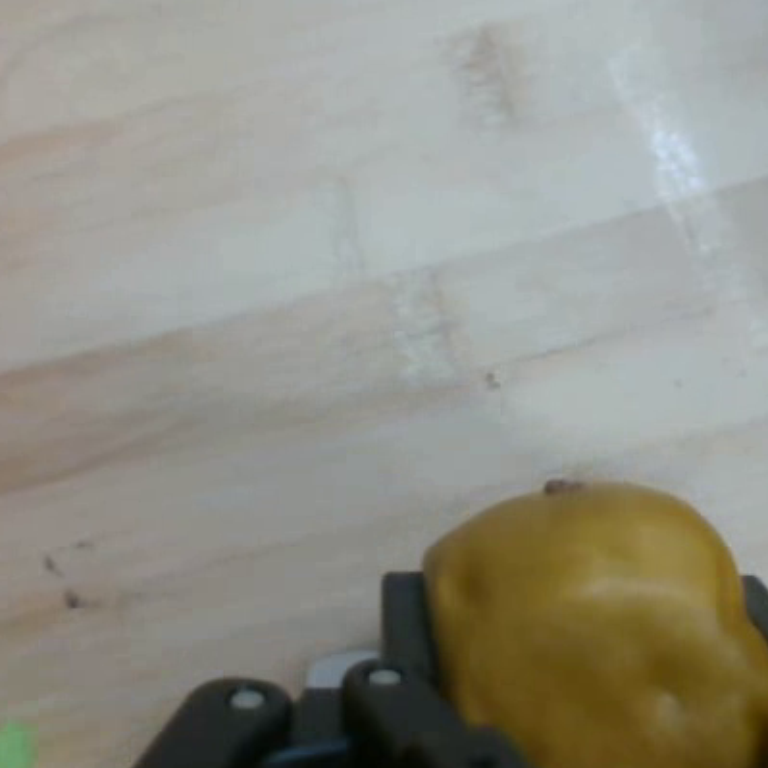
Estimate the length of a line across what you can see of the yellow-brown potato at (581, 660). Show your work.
Physical span ≈ 4.2 cm
Opposite edges: (443, 682), (759, 632)
Apparent span = sqrt((759 - 443)^2 + (682 - 632)^2) = 320 px
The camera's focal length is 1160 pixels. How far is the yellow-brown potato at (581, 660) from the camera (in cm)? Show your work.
Depth = focal length * physical span / apparent span = 1160 * 4.2 / 320 = 15.2 cm
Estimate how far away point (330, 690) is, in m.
0.145
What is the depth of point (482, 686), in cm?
15.1
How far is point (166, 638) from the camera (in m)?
0.229
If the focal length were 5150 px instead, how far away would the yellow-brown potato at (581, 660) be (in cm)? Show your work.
Depth = focal length * physical span / apparent span = 5150 * 4.2 / 320 = 67.6 cm
